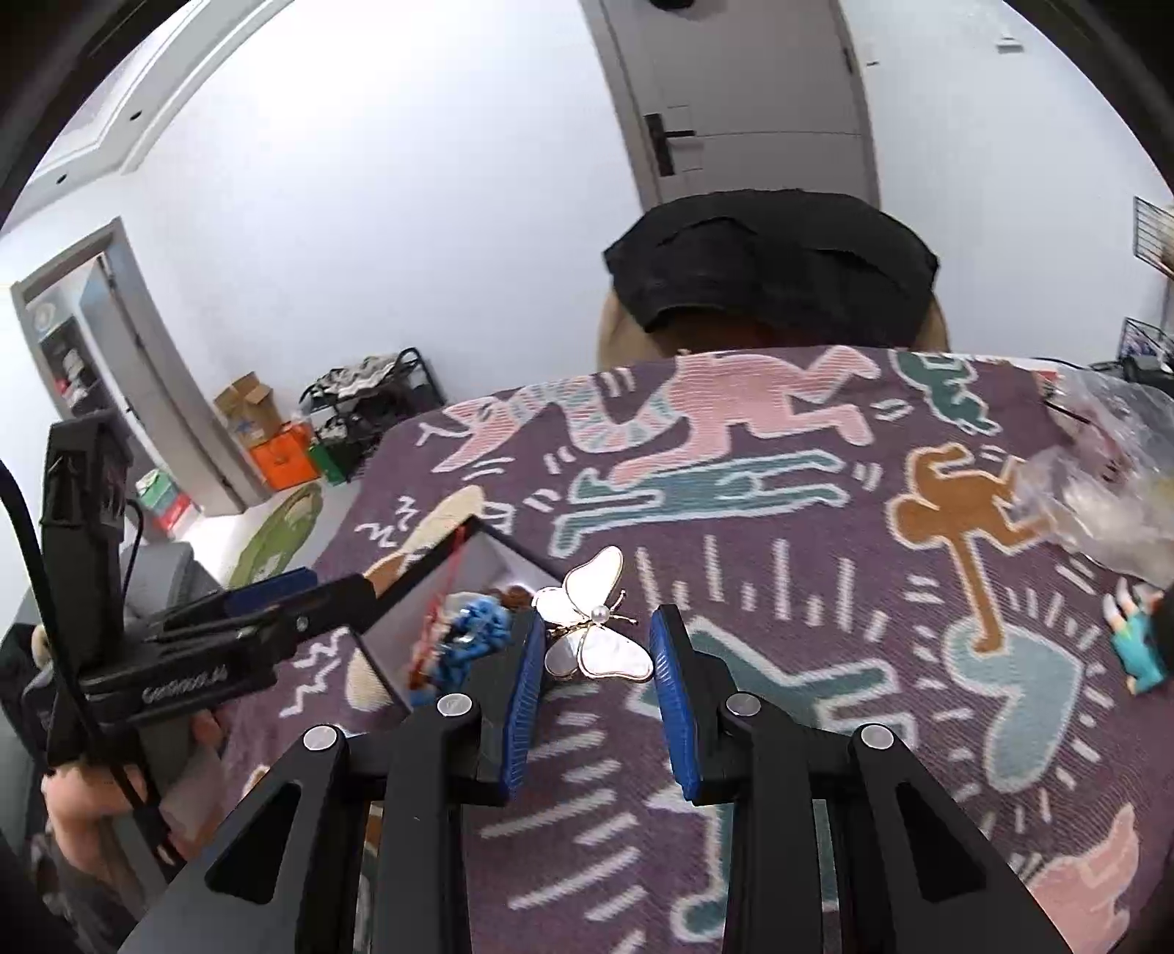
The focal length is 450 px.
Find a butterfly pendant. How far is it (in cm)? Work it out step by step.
Position in the image: (577, 607)
Edges: (572, 569), (602, 677)
Size in the image = √((602 − 572)² + (677 − 569)²) = 112 px
True size ≈ 3.3 cm
Depth = focal length × true size / size in the image = 450 × 3.3 / 112 = 13.3 cm
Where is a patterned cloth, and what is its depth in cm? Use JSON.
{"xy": [817, 505], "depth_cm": 29.6}
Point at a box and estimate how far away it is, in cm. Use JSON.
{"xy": [246, 405], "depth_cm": 182.5}
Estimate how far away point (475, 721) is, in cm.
7.5
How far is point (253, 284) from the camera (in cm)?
149.5
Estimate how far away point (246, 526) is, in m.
2.070
